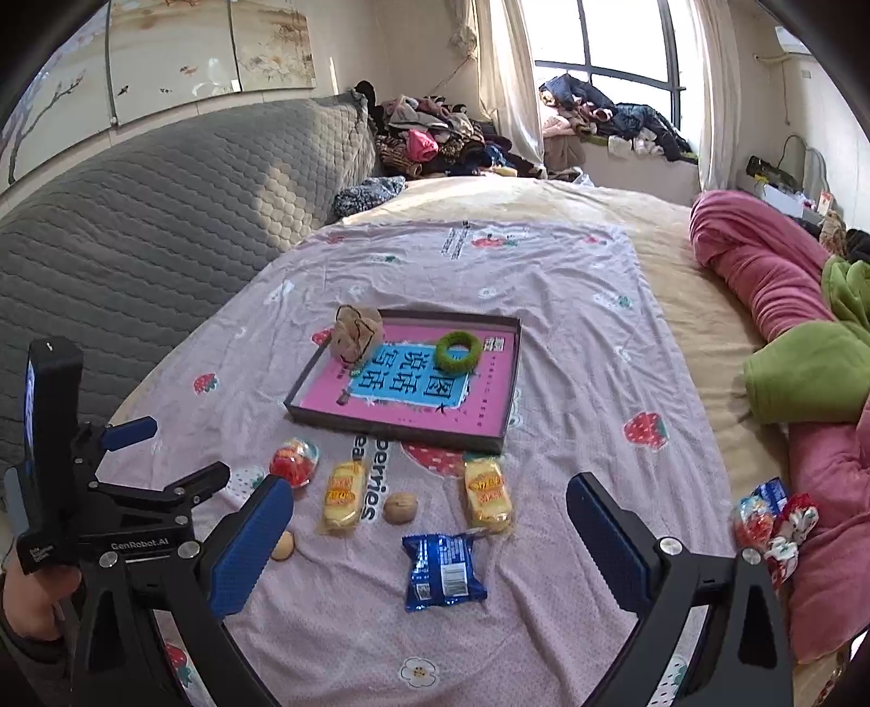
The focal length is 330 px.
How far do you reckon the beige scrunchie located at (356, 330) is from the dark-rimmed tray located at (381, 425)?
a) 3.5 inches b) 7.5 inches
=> b)
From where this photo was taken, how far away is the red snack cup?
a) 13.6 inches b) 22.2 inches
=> a)
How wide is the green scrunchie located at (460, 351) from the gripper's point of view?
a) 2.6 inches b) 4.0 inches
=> a)
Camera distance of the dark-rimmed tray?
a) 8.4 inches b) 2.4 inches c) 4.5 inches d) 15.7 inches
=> d)
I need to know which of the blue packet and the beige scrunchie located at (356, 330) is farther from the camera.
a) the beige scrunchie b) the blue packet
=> a)
